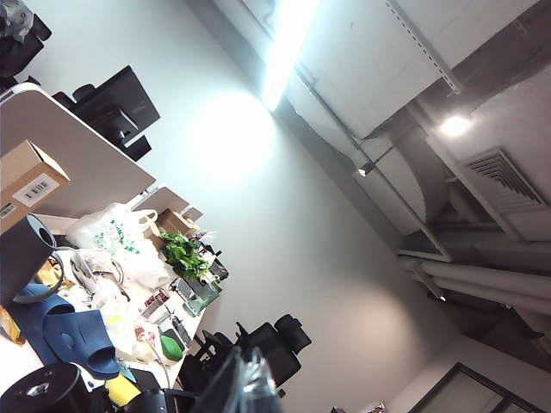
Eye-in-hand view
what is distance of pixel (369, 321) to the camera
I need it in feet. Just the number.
12.1

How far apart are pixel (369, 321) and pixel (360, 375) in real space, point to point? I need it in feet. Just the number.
1.6

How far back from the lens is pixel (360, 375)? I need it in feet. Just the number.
11.7

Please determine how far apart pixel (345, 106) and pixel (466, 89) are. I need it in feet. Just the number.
3.4

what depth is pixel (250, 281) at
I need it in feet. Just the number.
11.5

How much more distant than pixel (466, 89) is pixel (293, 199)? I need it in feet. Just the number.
4.6

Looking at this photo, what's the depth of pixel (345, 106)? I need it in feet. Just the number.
10.3

